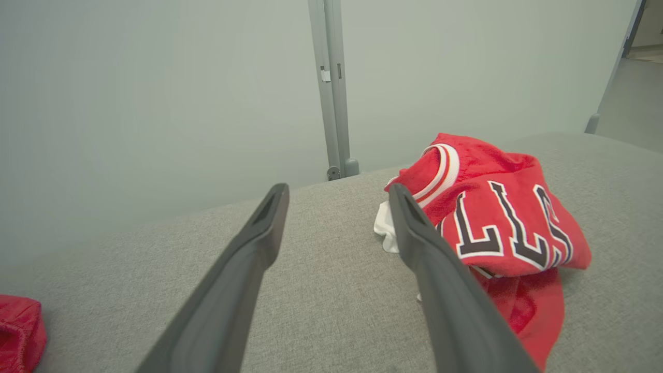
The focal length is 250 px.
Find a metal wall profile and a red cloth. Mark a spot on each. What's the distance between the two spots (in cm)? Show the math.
Metal wall profile: pixel (330, 27), depth ≈ 57.1 cm
Red cloth: pixel (509, 229), depth ≈ 15.5 cm
Gap across the image ≈ 39.2 cm
Depth gap = 57.1 - 15.5 = 41.6 cm
Total distance = sqrt(gap across the image^2 + depth gap^2) = sqrt(39.2^2 + 41.6^2) = 57.2 cm
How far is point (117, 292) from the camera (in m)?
0.251
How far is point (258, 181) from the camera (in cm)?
68.5
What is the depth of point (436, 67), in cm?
67.3
